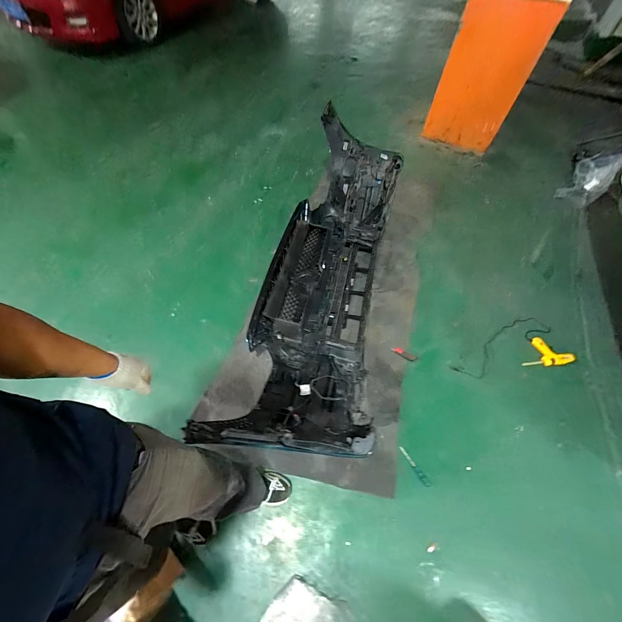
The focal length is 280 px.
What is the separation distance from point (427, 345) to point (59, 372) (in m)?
1.47

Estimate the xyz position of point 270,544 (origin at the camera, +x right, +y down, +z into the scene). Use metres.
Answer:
(-0.158, 0.897, 1.081)

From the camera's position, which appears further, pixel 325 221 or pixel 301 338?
pixel 325 221

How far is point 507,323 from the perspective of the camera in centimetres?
162.9

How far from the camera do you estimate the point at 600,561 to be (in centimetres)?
103.5

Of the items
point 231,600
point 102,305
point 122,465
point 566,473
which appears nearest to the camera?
point 122,465

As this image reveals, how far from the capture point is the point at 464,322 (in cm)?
164.1

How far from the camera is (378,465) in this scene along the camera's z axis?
3.962ft

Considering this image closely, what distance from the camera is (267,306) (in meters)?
1.56

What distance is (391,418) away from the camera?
1.32 m

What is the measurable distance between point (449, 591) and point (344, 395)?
0.78m

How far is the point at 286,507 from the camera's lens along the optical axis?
44.83 inches

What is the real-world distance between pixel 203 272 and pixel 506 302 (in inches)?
75.38

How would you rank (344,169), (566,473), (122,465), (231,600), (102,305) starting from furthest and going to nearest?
(344,169)
(102,305)
(566,473)
(231,600)
(122,465)

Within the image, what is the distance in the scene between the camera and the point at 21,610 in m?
0.26

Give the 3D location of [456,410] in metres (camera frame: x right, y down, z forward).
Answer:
(0.714, 0.486, 1.375)

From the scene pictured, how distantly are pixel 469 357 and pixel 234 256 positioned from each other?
1610mm

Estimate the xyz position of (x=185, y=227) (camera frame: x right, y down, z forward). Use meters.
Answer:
(-0.974, -0.648, 2.188)

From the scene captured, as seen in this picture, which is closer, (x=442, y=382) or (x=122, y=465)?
(x=122, y=465)

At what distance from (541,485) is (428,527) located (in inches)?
21.45

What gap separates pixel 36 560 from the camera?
0.898 feet

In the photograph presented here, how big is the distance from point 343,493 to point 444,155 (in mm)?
2587
